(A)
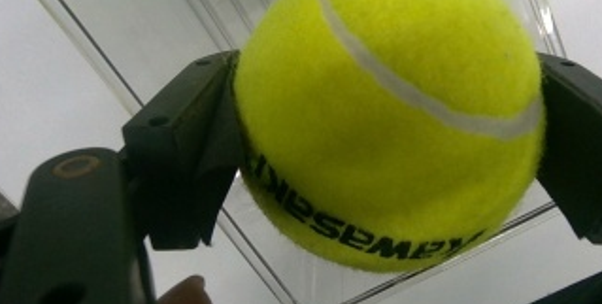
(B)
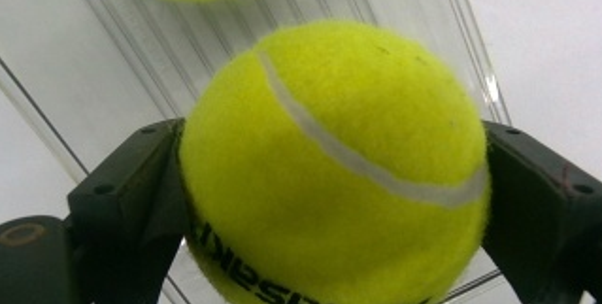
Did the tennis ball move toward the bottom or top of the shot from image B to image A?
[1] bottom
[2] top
2
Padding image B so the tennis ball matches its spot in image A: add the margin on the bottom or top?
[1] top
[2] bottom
2
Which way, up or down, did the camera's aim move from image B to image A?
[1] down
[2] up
1
